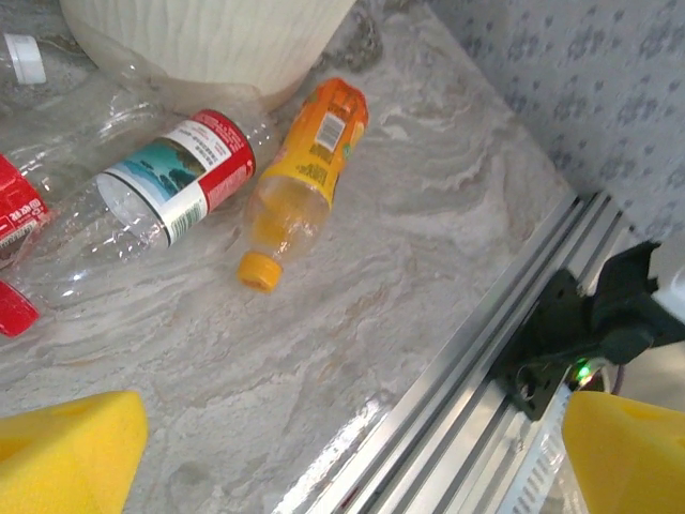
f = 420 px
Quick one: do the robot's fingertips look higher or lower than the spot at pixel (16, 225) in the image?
lower
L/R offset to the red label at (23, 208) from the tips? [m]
left: 0.192
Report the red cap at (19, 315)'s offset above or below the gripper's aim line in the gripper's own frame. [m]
down: 0.054
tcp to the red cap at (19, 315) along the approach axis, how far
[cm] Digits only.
11.9
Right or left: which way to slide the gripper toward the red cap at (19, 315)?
left
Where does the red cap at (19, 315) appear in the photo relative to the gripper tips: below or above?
above
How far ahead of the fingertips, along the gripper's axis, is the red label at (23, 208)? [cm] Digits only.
16.0
